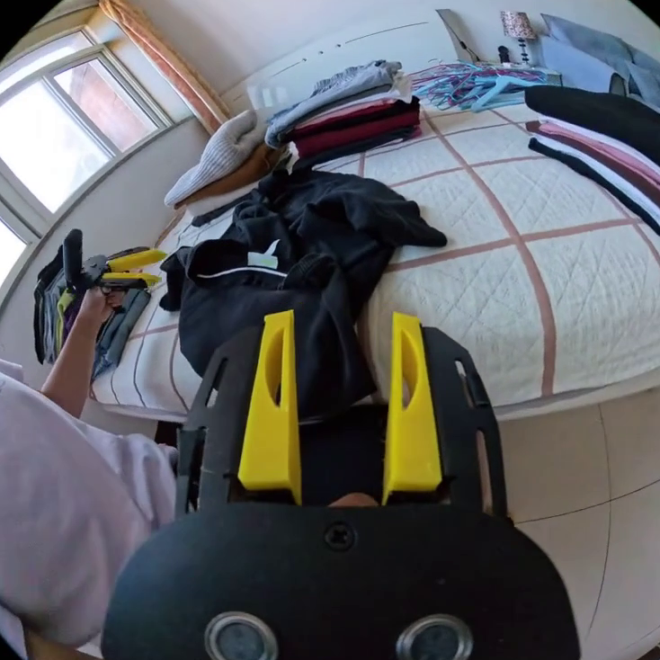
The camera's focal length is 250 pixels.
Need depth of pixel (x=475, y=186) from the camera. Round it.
27 cm
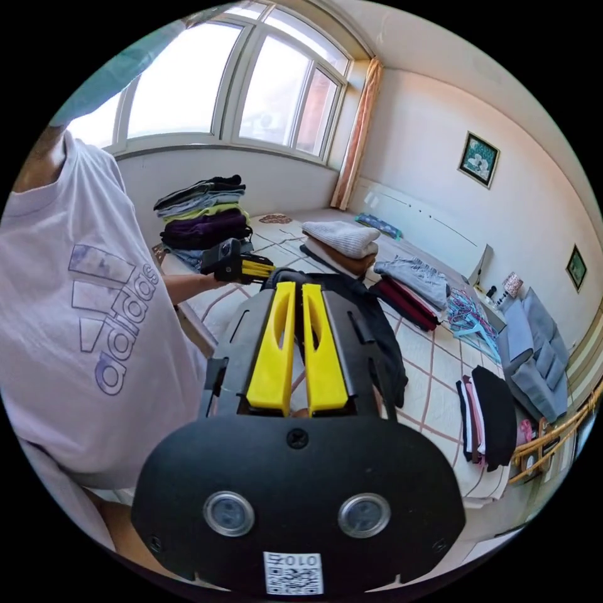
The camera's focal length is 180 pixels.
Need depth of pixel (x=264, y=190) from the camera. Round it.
111 cm
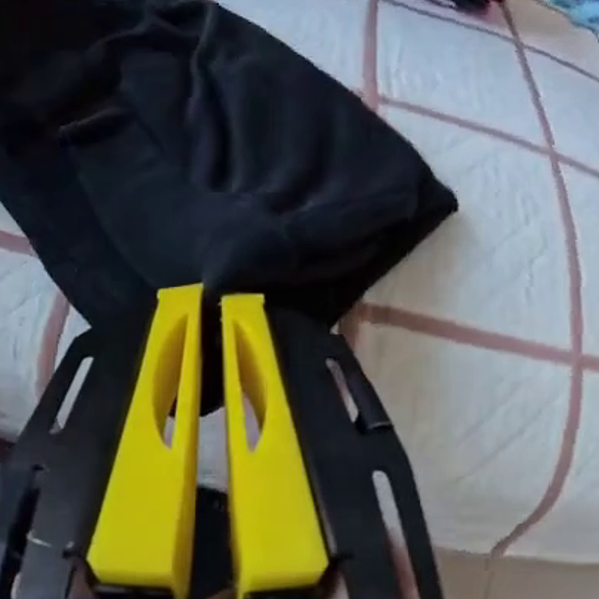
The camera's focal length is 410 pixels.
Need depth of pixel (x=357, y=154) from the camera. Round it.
28 cm
